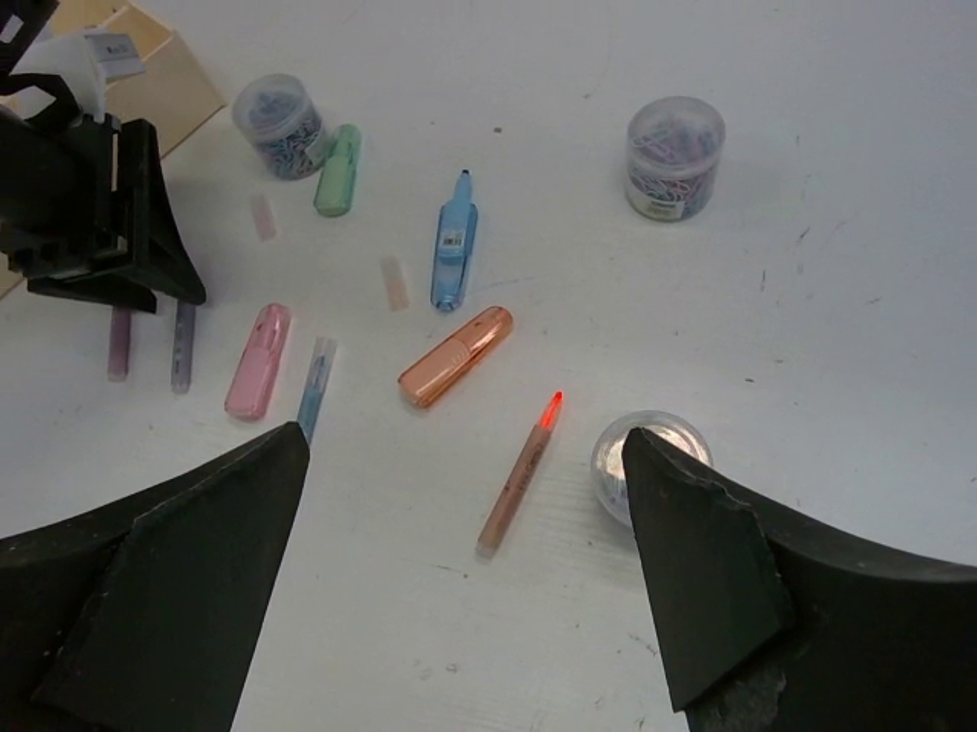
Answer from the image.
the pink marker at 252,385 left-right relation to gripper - left
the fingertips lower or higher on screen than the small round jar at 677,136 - lower
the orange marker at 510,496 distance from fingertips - 20.5 cm
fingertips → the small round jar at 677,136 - 29.8 cm
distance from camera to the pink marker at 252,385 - 40.1 cm
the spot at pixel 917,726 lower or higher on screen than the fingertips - lower
